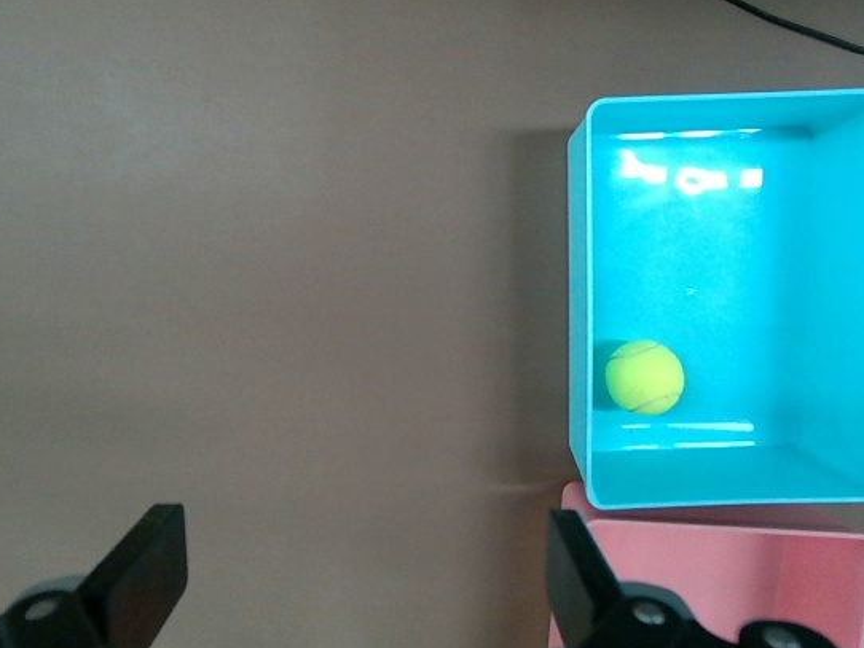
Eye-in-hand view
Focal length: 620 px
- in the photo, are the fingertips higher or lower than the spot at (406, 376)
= lower
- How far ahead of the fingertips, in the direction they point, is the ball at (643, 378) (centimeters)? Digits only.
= 35.9
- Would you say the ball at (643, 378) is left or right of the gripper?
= right
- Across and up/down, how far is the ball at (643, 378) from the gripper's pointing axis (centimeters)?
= right by 21.2 and down by 5.1
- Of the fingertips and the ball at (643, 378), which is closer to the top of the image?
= the ball at (643, 378)
